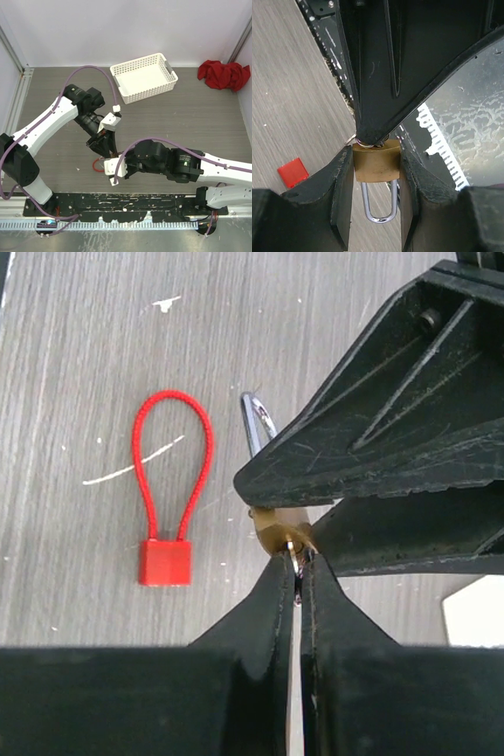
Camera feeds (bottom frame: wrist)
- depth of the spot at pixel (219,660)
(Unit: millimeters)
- 39 mm.
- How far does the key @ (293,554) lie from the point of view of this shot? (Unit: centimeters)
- 14.2 cm.
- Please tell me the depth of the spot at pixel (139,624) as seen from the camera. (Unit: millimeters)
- 361 mm.
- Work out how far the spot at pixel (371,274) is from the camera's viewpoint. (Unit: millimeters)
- 488 mm.
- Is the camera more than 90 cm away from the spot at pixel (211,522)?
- No.
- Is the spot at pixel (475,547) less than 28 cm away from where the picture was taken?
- Yes.
